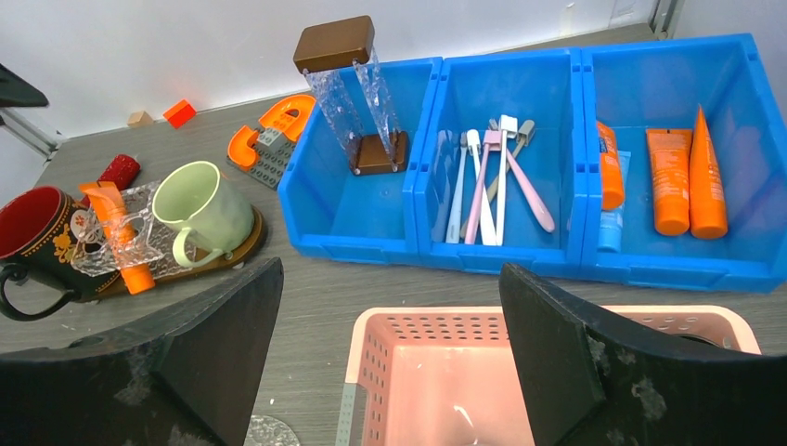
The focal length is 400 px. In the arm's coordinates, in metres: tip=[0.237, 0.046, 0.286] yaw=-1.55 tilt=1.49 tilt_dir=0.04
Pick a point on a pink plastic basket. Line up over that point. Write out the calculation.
Pink plastic basket: pixel (445, 381)
Going straight down, the gripper lands at: (469, 409)
Gap right in the image ≈ -0.019 m
Gap up in the image ≈ 0.025 m
Image right, in the arm's axes = (cos(yaw), sin(yaw)) = (cos(-1.55), sin(-1.55)) = (0.021, -1.000)
Image up, in the arm's axes = (-sin(yaw), cos(yaw)) = (1.000, 0.021)
Move = gap right × image right + gap up × image up = -0.019 × (0.021, -1.000) + 0.025 × (1.000, 0.021) = (0.025, 0.020) m
Target = tip + move = (0.237, 0.046) + (0.025, 0.020) = (0.262, 0.066) m
Distance to move = √(0.025² + 0.020²) = 0.032 m
Already lined up (within 0.02 m)? 0.032 ≥ 0.02, so no
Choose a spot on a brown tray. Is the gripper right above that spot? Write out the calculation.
Brown tray: pixel (238, 257)
Going straight down, the gripper lands at: (469, 409)
Gap right in the image ≈ -0.267 m
Gap up in the image ≈ 0.183 m
Image right, in the arm's axes = (cos(yaw), sin(yaw)) = (cos(-1.55), sin(-1.55)) = (0.021, -1.000)
Image up, in the arm's axes = (-sin(yaw), cos(yaw)) = (1.000, 0.021)
Move = gap right × image right + gap up × image up = -0.267 × (0.021, -1.000) + 0.183 × (1.000, 0.021) = (0.177, 0.271) m
Target = tip + move = (0.237, 0.046) + (0.177, 0.271) = (0.414, 0.317) m
Distance to move = √(0.177² + 0.271²) = 0.324 m
Lined up (within 0.02 m)? 0.324 ≥ 0.02, so no
